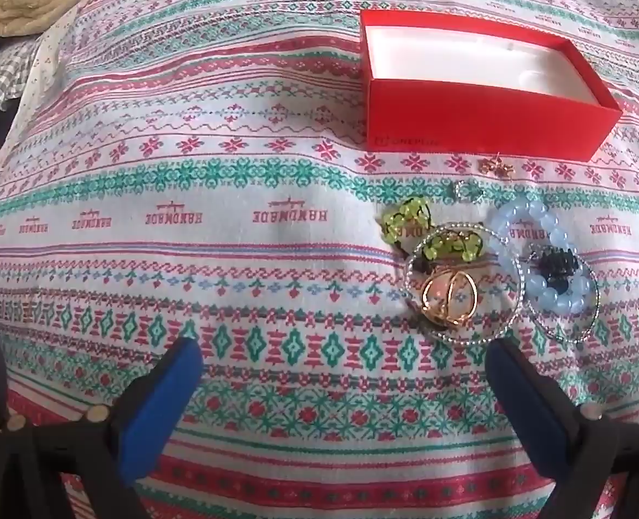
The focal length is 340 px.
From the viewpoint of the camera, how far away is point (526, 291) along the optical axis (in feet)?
0.501

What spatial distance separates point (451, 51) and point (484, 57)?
0.026m

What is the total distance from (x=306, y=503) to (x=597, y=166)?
29.0cm

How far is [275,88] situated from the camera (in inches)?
8.44

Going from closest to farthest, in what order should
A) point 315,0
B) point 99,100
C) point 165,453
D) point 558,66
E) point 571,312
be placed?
point 165,453 < point 571,312 < point 558,66 < point 99,100 < point 315,0

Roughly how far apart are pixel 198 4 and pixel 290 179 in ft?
1.103

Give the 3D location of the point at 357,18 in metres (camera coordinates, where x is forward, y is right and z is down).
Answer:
(0.250, 0.031, -0.221)

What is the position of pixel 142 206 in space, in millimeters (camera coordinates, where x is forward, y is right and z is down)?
(187, -110, -32)

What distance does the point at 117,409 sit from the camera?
0.222 ft

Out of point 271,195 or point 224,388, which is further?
point 271,195

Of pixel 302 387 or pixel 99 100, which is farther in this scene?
pixel 99 100

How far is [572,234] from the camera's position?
6.54 inches

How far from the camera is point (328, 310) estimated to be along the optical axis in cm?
15.6

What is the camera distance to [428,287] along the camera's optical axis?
16.2cm

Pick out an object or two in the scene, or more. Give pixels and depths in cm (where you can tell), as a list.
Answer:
- small rose-gold earring (496, 167): 19.0 cm
- open red box (481, 121): 17.1 cm
- pale blue bead bracelet (545, 252)

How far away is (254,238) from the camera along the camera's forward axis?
175 millimetres

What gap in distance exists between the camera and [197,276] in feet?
0.556

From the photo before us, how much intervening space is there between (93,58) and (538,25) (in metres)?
0.560
